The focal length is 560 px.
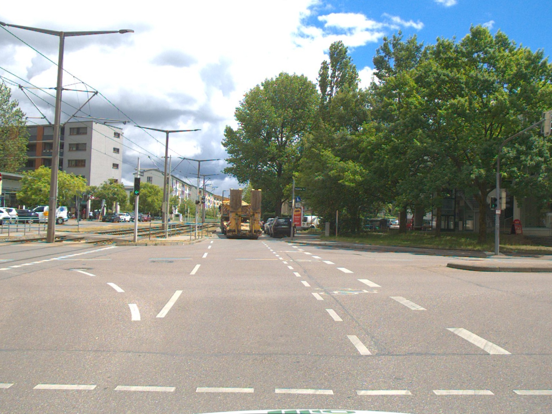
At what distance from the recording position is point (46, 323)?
24.6 ft

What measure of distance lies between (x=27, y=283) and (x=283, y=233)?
116 feet

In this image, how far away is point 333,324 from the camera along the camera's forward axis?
789cm

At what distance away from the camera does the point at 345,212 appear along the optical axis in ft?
142

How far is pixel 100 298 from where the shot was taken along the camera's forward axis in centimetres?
964

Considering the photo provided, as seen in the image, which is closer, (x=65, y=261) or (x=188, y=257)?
(x=65, y=261)

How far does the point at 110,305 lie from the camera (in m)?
9.14

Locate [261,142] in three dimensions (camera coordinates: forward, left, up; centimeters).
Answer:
(7533, 193, 831)

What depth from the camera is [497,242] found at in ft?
112

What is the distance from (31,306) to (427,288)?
766 cm

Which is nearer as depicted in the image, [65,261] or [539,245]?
[65,261]

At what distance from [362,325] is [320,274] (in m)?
6.67

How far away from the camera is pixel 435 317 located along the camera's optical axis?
837 centimetres

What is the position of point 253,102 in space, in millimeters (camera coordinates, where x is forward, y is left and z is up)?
(77633, 3128, 13895)

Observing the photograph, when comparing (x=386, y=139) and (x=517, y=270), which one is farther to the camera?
(x=386, y=139)

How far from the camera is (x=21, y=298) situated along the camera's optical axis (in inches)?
382

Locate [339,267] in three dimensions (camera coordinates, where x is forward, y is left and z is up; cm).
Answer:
(1656, -189, -171)

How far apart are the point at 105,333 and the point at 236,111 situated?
73811 mm

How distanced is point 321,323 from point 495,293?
5001 millimetres

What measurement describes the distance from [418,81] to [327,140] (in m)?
13.5

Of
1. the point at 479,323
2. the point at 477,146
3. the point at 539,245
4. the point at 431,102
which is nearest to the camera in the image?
the point at 479,323

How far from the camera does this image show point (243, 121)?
77663 mm

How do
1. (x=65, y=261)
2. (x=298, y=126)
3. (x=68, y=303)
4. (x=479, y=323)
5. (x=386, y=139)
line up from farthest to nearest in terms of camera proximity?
(x=298, y=126) → (x=386, y=139) → (x=65, y=261) → (x=68, y=303) → (x=479, y=323)
